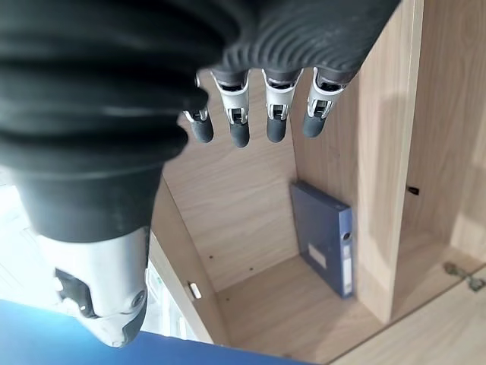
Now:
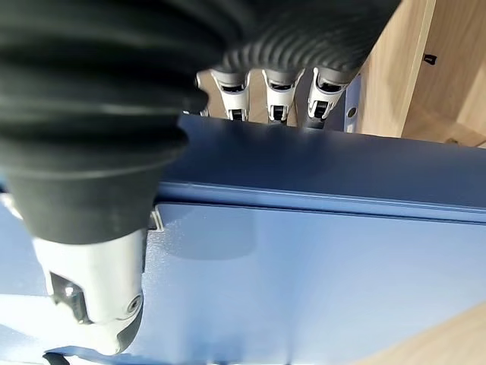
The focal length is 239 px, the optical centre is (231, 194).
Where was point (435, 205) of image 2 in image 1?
out of view
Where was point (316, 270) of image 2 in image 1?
out of view
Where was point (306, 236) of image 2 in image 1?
out of view
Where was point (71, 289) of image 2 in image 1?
moved
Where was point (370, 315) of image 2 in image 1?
out of view
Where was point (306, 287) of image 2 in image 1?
out of view
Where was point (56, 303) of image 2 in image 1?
on the gripper
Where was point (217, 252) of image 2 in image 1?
out of view
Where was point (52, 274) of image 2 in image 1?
on the gripper
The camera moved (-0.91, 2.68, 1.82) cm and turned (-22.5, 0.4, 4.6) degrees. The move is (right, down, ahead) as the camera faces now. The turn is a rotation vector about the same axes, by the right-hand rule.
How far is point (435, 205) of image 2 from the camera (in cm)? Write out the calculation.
Same point in image 1: out of view, so can't triangulate
Estimated depth ≈ 9.6 cm
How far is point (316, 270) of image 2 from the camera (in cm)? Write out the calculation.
Same point in image 1: out of view, so can't triangulate
Estimated depth ≈ 13.5 cm
